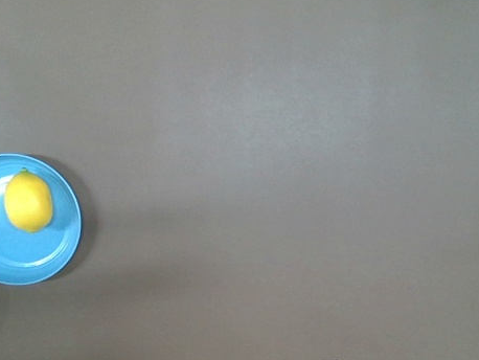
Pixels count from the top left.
Query: I need the width of the lemon. I need it in centimetres.
Result: ~7.6 cm
Query: If I'm looking through this camera, how far away is the blue plate at pixel (4,254)? I need it in centimetres.
Result: ~62.6 cm
